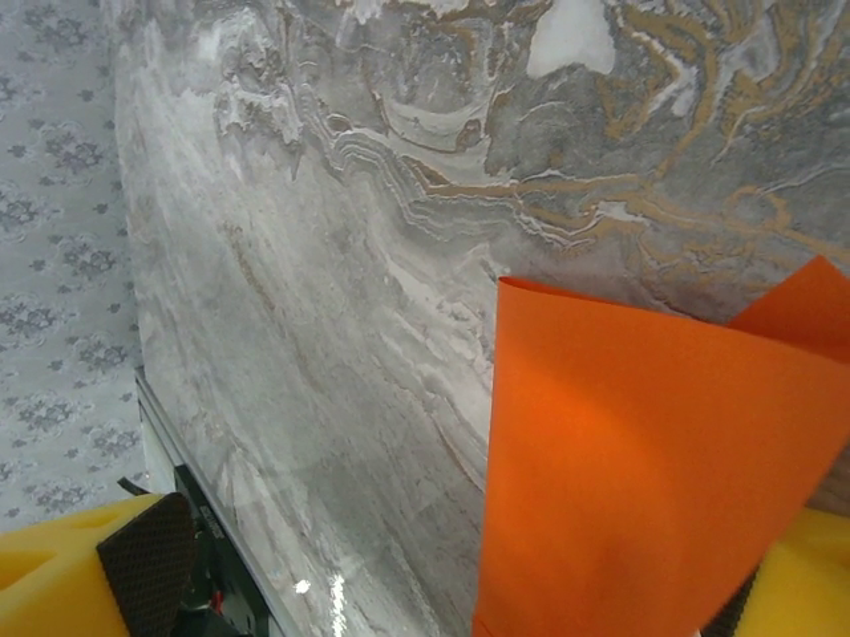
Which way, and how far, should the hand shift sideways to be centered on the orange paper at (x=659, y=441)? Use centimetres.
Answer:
Right 4.0 centimetres.
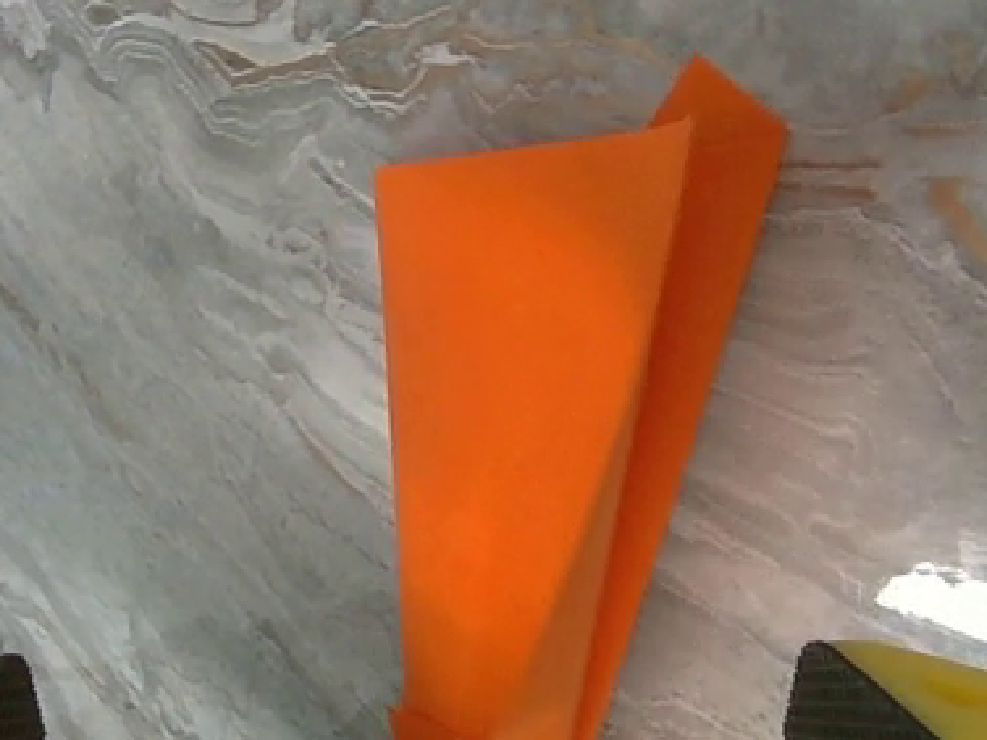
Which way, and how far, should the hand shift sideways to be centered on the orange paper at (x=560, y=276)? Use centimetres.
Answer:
Right 2.2 centimetres.
